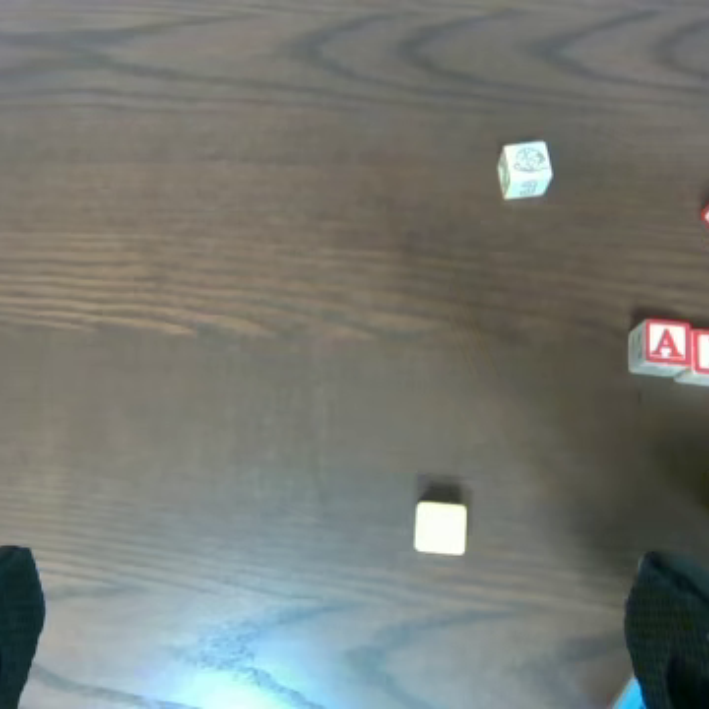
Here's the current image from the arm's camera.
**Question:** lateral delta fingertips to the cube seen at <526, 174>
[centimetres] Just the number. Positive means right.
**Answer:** 14.1

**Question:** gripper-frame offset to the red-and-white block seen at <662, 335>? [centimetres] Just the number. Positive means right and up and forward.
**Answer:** 21.8, -9.9, 30.8

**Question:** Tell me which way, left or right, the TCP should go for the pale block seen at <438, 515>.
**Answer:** right

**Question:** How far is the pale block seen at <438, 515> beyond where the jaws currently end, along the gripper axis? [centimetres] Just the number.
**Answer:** 24.4

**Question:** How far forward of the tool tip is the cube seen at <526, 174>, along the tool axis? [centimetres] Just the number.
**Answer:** 39.5

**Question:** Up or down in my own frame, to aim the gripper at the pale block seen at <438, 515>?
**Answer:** down

